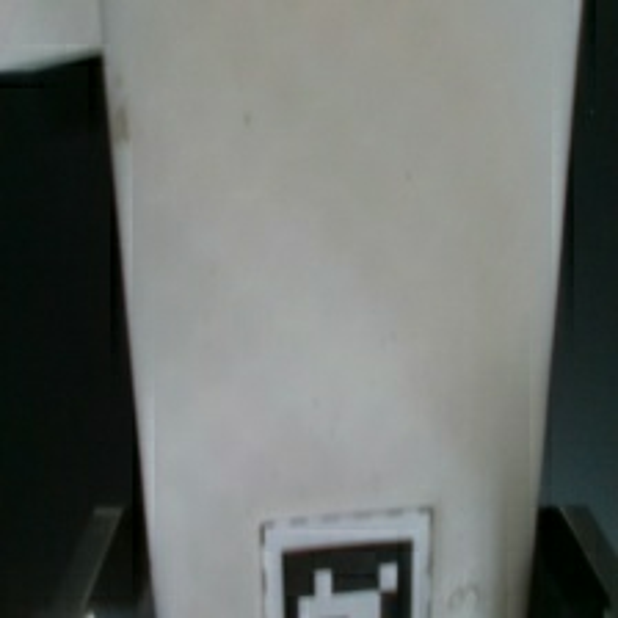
Tell me how far it is between the spot at pixel (553, 453) and the spot at pixel (86, 177).
Options: 13 centimetres | 27 centimetres
27 centimetres

How far away does the spot at pixel (553, 453) sit from the point where this was shot?
Options: 25 centimetres | 55 centimetres
25 centimetres

At what distance from the camera does the spot at pixel (56, 241) appear?
Options: 15 centimetres | 22 centimetres | 32 centimetres
22 centimetres

What distance separates the spot at pixel (86, 177) from the camera?
Options: 40 centimetres | 21 centimetres
21 centimetres

